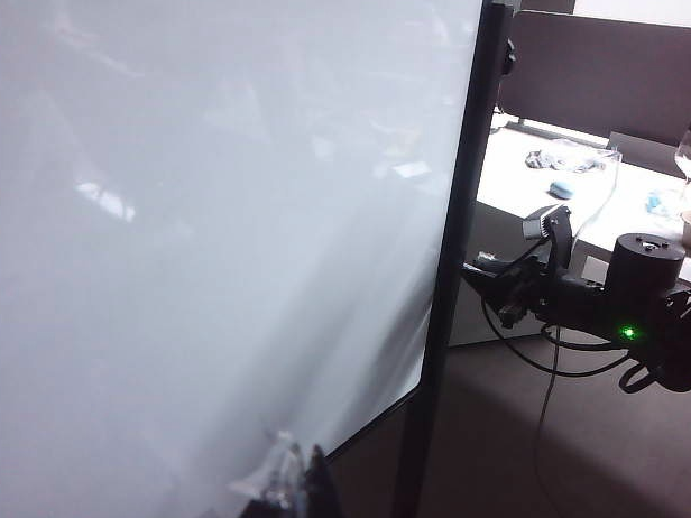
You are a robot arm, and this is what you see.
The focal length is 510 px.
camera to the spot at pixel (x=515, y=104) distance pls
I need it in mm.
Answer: 1729
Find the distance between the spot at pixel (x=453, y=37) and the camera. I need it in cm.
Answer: 47.1
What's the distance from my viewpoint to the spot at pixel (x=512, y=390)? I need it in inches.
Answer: 65.6
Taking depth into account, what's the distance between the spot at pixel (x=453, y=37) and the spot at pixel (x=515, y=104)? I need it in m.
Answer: 1.382
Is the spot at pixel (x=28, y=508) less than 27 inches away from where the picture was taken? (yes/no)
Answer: Yes.
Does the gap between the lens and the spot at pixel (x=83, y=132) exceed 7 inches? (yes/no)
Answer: Yes.
